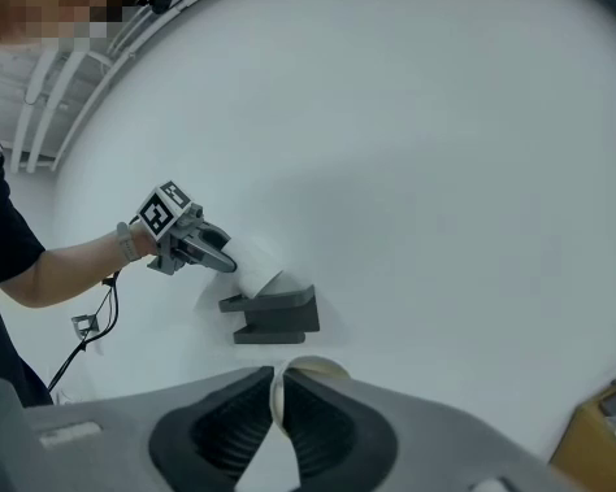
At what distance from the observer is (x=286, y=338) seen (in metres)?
0.312

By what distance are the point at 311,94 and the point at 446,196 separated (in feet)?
1.195

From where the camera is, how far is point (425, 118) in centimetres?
36.0

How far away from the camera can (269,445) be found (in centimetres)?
35.8

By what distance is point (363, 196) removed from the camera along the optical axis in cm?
38.0

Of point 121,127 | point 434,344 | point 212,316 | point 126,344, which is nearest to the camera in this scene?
point 434,344

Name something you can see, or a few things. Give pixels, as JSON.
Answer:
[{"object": "old pale cardboard tube", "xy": [312, 370]}]

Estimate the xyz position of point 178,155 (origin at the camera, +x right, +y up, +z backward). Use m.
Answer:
(-0.382, 0.294, -0.505)

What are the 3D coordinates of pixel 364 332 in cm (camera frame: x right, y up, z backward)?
(11.4, -16.5, -35.9)

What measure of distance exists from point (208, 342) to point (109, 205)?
0.773 metres

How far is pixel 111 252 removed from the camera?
0.254 metres

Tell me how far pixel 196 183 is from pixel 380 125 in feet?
1.517

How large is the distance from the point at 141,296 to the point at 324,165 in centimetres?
69.8

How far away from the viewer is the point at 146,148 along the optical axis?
559mm

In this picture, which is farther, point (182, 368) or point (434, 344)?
point (182, 368)

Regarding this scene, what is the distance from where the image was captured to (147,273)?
50.8 cm

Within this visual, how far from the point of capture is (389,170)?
37.2cm

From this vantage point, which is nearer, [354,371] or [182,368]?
[354,371]
